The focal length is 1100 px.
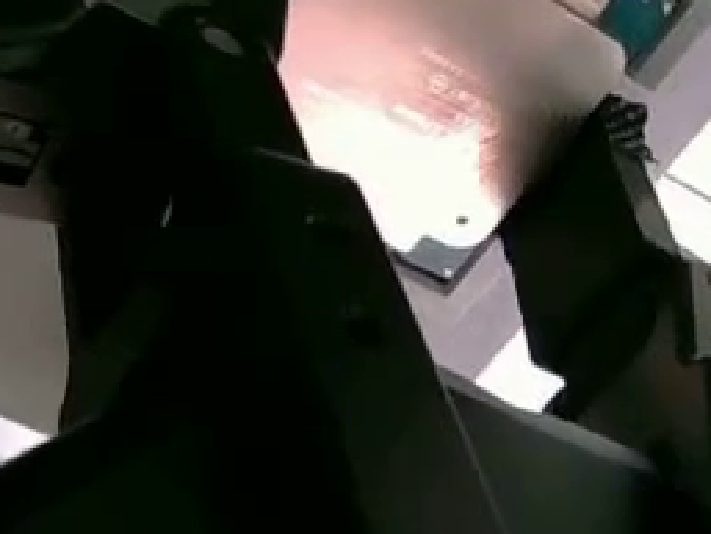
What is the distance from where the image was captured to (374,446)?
71mm

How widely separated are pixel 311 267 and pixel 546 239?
68 mm

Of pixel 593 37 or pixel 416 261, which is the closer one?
pixel 593 37

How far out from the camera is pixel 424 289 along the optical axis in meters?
0.168

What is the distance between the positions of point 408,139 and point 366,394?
0.073m

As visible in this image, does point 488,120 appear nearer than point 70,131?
No

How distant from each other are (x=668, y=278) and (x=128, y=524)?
73 mm

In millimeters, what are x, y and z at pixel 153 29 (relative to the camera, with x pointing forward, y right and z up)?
(110, -21, 24)

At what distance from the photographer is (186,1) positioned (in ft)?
0.390

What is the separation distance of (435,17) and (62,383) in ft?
0.333

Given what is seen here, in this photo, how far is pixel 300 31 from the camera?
5.25 inches

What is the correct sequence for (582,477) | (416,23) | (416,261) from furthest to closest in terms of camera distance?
(416,261) → (416,23) → (582,477)

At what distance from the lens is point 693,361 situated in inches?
4.09

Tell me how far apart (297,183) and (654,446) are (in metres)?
0.040

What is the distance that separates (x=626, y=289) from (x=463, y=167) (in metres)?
0.029

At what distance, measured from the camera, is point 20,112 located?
0.102m

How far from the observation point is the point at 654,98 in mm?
155

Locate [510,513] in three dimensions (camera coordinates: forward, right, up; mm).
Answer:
(81, 11, -17)

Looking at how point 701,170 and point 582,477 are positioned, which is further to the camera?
point 701,170

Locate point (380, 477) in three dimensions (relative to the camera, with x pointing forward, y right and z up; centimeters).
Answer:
(6.9, 0.2, -1.3)

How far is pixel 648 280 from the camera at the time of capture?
12.5cm

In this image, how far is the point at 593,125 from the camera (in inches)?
5.58

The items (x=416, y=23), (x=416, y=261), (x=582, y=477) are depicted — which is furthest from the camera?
(x=416, y=261)
